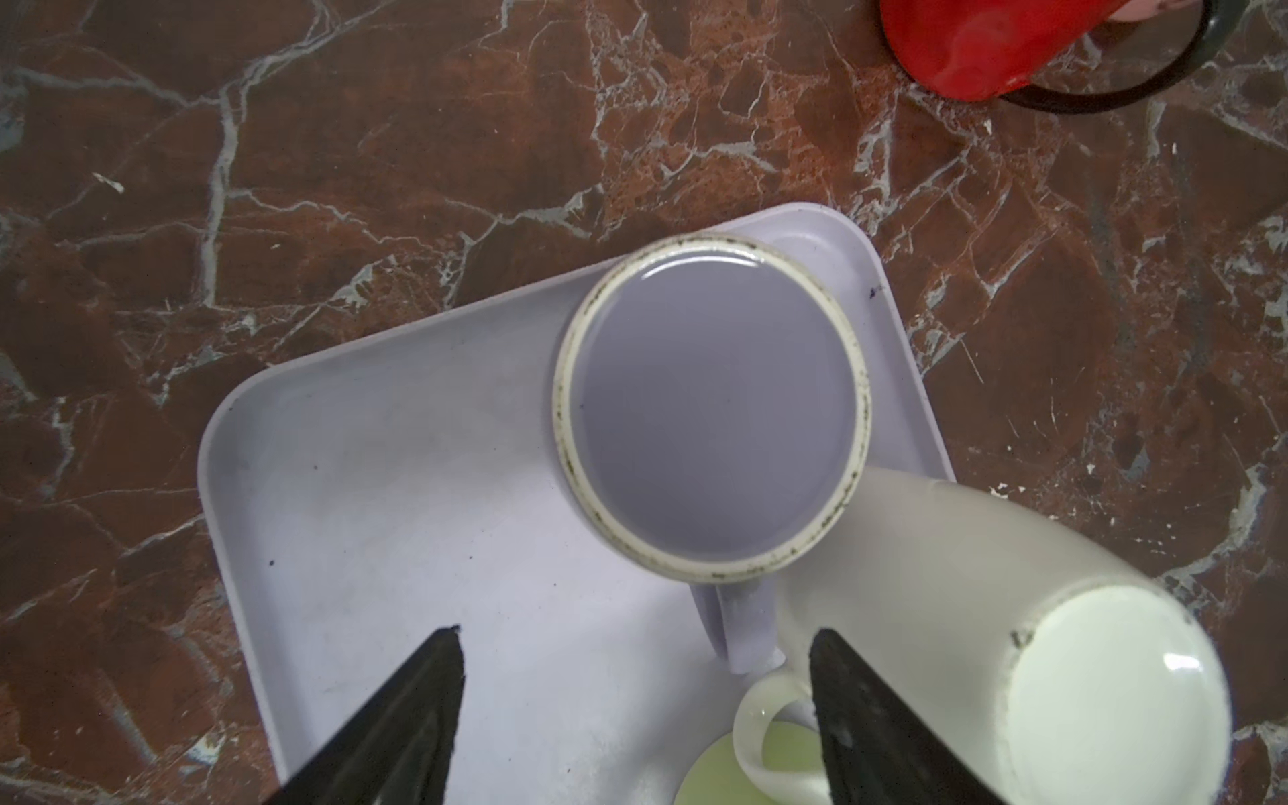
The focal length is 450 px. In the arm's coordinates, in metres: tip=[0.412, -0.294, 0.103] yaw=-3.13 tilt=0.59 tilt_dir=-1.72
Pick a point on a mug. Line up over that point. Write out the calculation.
Mug: at (713, 400)
Going straight down, the gripper lands at: (613, 563)
Error right in the picture ~ 0.018 m
Error up in the picture ~ 0.052 m
Picture right, in the arm's axes = (cos(yaw), sin(yaw)) = (cos(-3.13), sin(-3.13)) = (-1.000, -0.012)
Picture up, in the arm's axes = (-sin(yaw), cos(yaw)) = (0.012, -1.000)
Move = error right * picture right + error up * picture up = 0.018 * (-1.000, -0.012) + 0.052 * (0.012, -1.000) = (-0.017, -0.052) m
Goal = tip + move = (0.412, -0.294) + (-0.017, -0.052) = (0.395, -0.346) m
Length of the move = sqrt((-0.017)**2 + (-0.052)**2) = 0.055 m
Lined up before the move (within 0.02 m)? 0.055 >= 0.02, so no
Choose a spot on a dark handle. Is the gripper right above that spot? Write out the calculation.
Dark handle: at (1048, 98)
Going straight down, the gripper lands at: (613, 563)
Error right in the picture ~ 0.179 m
Error up in the picture ~ 0.179 m
Picture right, in the arm's axes = (cos(yaw), sin(yaw)) = (cos(-3.13), sin(-3.13)) = (-1.000, -0.012)
Picture up, in the arm's axes = (-sin(yaw), cos(yaw)) = (0.012, -1.000)
Move = error right * picture right + error up * picture up = 0.179 * (-1.000, -0.012) + 0.179 * (0.012, -1.000) = (-0.177, -0.181) m
Goal = tip + move = (0.412, -0.294) + (-0.177, -0.181) = (0.235, -0.475) m
Length of the move = sqrt((-0.177)**2 + (-0.181)**2) = 0.253 m
Lined up (within 0.02 m)? 0.253 >= 0.02, so no
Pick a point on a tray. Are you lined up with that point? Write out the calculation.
Tray: at (391, 515)
Going straight down, the gripper lands at: (613, 563)
Error right in the picture ~ -0.085 m
Error up in the picture ~ 0.019 m
Picture right, in the arm's axes = (cos(yaw), sin(yaw)) = (cos(-3.13), sin(-3.13)) = (-1.000, -0.012)
Picture up, in the arm's axes = (-sin(yaw), cos(yaw)) = (0.012, -1.000)
Move = error right * picture right + error up * picture up = -0.085 * (-1.000, -0.012) + 0.019 * (0.012, -1.000) = (0.085, -0.018) m
Goal = tip + move = (0.412, -0.294) + (0.085, -0.018) = (0.497, -0.312) m
Length of the move = sqrt(0.085**2 + (-0.018)**2) = 0.087 m
Lined up (within 0.02 m)? 0.087 >= 0.02, so no
